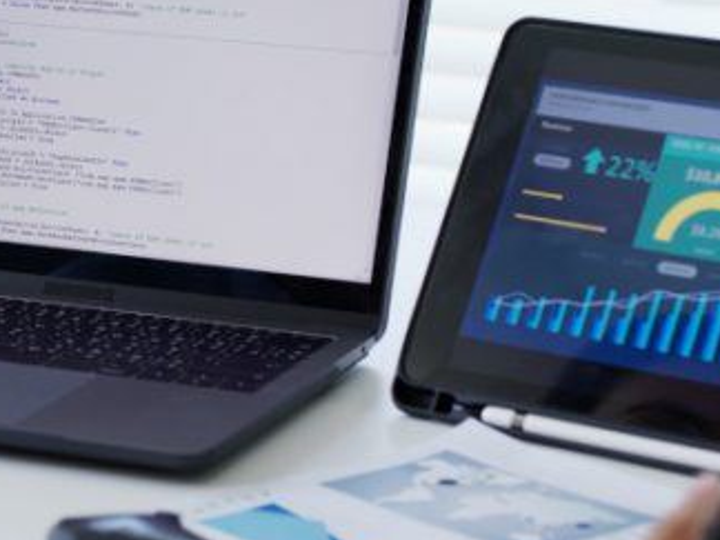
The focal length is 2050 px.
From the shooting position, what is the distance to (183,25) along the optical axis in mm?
1299

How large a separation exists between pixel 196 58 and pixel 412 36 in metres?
0.14

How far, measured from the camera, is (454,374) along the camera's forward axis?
1141 mm

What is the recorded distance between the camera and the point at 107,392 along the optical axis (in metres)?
1.13

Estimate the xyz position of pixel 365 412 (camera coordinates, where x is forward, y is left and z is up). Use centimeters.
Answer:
(117, 0, -8)

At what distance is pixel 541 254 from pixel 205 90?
268 millimetres

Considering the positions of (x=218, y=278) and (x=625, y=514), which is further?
(x=218, y=278)

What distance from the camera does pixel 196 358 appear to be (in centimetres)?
119

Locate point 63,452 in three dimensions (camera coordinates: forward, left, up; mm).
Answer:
(1064, 154, -95)

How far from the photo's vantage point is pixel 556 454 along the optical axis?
1091 millimetres

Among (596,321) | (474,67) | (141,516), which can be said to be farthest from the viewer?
(474,67)

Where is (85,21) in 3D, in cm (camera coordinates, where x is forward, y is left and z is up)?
(131, 18, 16)

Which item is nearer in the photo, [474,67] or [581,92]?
[581,92]

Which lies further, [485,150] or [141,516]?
[485,150]

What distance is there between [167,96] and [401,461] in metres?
0.34

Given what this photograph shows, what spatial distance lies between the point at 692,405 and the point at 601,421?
5 cm

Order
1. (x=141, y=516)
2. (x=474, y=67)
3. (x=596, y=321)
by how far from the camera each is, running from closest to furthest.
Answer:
(x=141, y=516)
(x=596, y=321)
(x=474, y=67)

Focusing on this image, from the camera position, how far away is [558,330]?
3.69ft

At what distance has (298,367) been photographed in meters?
1.18

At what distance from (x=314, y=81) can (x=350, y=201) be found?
0.08 m

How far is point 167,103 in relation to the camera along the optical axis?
129cm

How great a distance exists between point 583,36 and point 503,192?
4.0 inches

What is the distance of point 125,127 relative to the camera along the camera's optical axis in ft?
4.26
